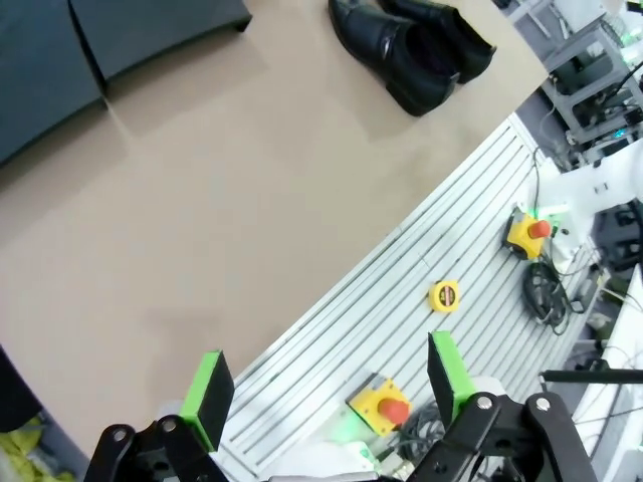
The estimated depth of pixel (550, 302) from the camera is 0.736 meters.
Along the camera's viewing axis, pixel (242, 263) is 0.429 meters out.
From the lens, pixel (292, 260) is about 0.450 meters away.
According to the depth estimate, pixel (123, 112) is 0.404 meters from the camera.
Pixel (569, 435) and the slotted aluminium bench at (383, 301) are 0.563 meters apart.
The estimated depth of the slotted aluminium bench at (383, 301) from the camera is 0.635 meters.
